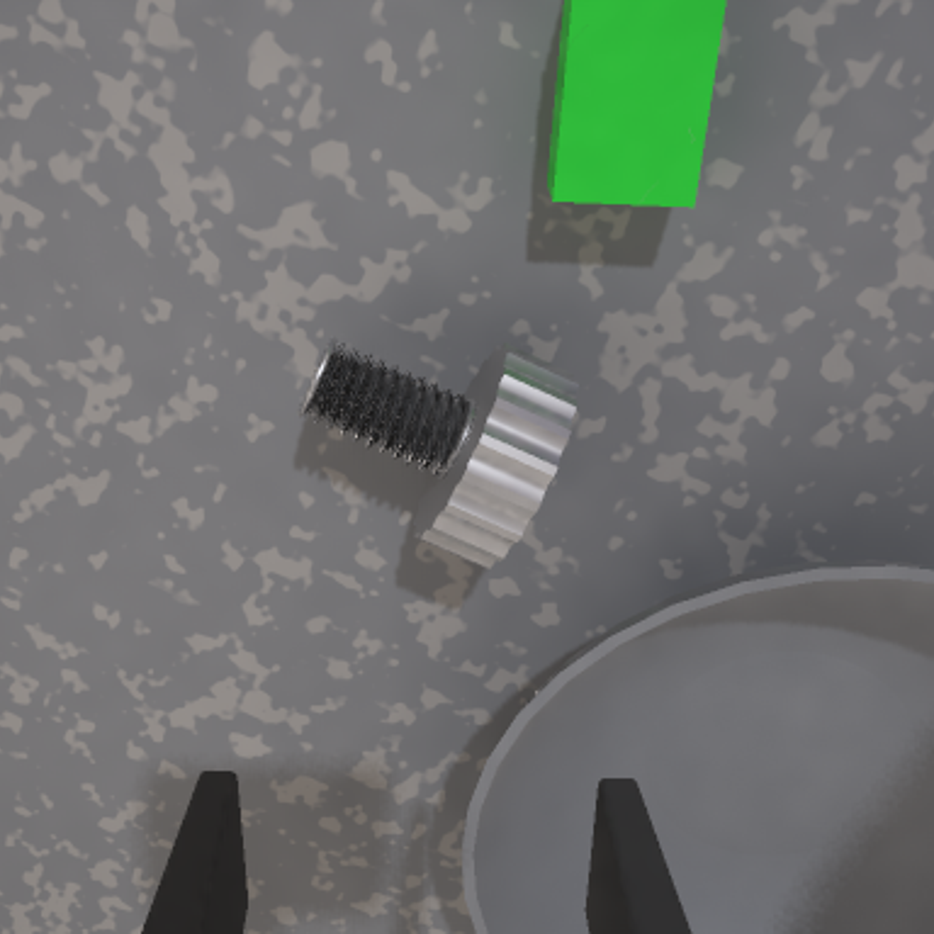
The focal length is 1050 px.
left shift needed to align gripper with the block? (Y/N) -> N
Give the horizontal offset in the image from the fingertips to the bowl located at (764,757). In cm, please. -> right: 10 centimetres
Advance the TCP 7 centimetres along its approach direction: would it remain short of the bolt? (Y/N) -> Y
Give the horizontal offset in the image from the fingertips to pixel (730,533). In cm, please. -> right: 8 centimetres
what correction lines the end effector up with pixel (743,876)? horizontal and vertical
In cm, please. -> right: 10 centimetres, down: 14 centimetres
